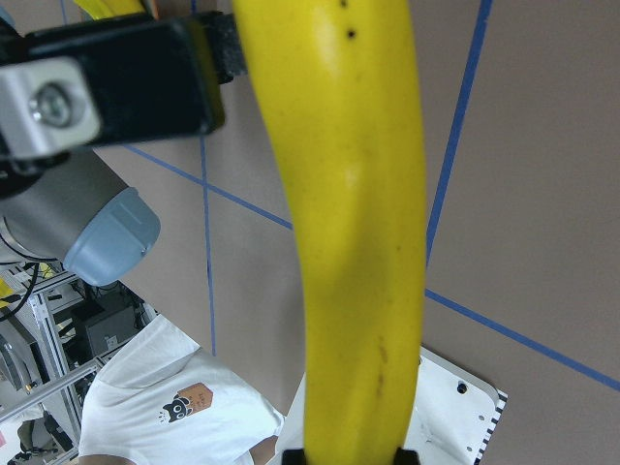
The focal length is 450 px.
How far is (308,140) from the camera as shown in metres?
0.099

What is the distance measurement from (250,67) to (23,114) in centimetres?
4.7

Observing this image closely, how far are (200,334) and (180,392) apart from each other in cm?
20.9

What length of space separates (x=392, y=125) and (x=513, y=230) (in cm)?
38.1

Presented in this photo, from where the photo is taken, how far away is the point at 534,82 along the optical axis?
376 millimetres

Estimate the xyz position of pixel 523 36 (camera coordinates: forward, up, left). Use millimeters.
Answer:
(369, 161, -177)

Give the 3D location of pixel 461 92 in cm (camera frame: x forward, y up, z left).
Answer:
(41.8, 13.0, -14.2)

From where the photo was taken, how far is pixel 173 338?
3.562ft

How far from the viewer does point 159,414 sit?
3.457ft

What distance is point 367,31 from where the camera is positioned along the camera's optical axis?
0.089m

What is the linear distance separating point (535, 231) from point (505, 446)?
0.283 metres

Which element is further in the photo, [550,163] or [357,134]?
[550,163]

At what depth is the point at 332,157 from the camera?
0.098 meters

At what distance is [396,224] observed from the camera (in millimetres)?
105

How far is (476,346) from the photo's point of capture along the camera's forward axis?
1.676 ft

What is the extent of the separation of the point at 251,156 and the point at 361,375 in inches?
21.84

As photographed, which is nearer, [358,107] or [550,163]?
[358,107]

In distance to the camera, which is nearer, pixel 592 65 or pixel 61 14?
pixel 592 65

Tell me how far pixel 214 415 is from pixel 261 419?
13.4 centimetres

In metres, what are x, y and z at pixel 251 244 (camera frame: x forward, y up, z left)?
(0.727, -0.022, 0.096)

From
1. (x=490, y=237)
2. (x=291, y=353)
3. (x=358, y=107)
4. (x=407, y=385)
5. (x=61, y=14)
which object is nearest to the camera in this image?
(x=358, y=107)

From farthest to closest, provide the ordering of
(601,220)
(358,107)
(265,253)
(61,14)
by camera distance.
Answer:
(61,14) → (265,253) → (601,220) → (358,107)

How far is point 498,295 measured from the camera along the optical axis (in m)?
0.469
